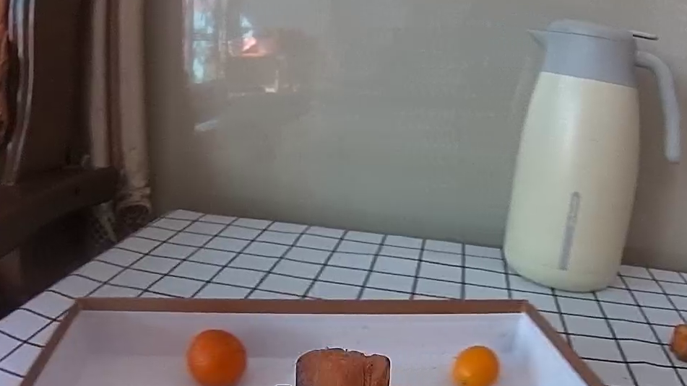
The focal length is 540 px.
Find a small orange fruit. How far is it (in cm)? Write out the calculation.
Position in the image: (217, 357)
Opposite edges: (188, 345), (243, 372)
Size in the image = √((243 − 188)² + (372 − 345)²) = 61 px
Real size ≈ 4.0 cm
Distance from the camera = focal length × real size ÷ size in the image = 540 × 4.0 ÷ 61 = 35.4 cm
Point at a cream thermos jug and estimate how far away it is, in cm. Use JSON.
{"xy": [574, 181], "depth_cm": 49.6}
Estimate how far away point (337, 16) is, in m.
0.629
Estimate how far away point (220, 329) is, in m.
0.376
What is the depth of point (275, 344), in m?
0.386
